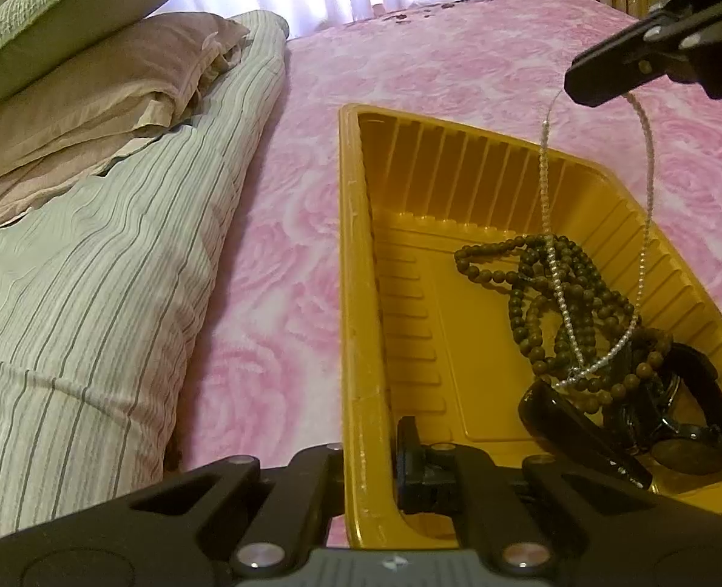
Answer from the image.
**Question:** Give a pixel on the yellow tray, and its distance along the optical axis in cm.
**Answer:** x=363, y=270, 16.1 cm

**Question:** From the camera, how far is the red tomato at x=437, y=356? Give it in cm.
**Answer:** not in view

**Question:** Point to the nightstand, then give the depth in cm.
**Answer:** can't see any nightstand

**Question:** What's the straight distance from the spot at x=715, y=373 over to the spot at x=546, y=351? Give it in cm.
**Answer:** 9.5

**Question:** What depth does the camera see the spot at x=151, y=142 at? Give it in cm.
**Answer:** 45.1

